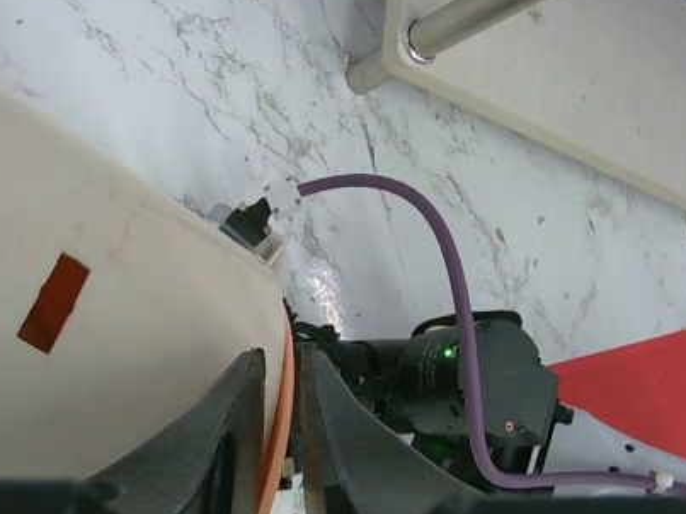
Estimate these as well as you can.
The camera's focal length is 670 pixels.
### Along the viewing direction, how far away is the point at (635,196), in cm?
69.5cm.

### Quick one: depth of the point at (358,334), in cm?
47.0cm.

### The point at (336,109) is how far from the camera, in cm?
48.1cm.

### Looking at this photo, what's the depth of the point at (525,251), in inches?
23.1in.

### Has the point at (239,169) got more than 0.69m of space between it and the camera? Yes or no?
No.

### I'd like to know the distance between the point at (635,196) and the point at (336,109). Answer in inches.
14.5in.

